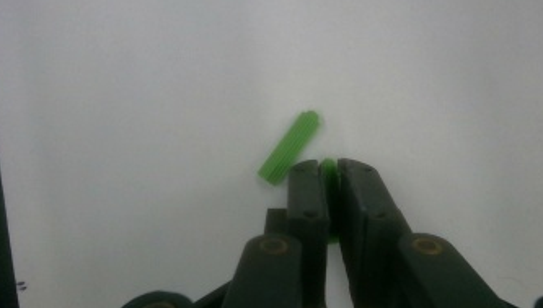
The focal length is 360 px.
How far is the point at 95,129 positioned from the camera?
4.59 inches

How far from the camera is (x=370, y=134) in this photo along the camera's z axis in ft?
0.357

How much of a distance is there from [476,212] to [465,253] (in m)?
0.013

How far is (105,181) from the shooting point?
0.116 metres

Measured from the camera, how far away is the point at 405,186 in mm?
107

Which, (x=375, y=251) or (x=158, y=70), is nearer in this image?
(x=375, y=251)

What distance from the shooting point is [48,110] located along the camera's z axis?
118 millimetres

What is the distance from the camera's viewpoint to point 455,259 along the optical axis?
57 mm

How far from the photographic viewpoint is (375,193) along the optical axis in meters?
0.076

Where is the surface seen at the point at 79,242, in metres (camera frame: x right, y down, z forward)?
(-0.061, 0.028, 0.116)

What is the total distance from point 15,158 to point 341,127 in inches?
4.11

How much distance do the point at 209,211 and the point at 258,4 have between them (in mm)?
67

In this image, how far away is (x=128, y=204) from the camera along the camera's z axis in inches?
4.52

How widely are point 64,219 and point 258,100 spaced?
2.86 inches

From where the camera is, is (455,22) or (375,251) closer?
(375,251)

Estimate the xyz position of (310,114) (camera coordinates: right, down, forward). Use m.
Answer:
(0.012, -0.012, 0.108)

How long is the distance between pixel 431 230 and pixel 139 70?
4.12 inches

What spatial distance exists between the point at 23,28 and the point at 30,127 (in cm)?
3.2

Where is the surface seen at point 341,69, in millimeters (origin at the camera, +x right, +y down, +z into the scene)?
(22, -26, 110)

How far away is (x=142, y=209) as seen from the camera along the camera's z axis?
0.376 feet
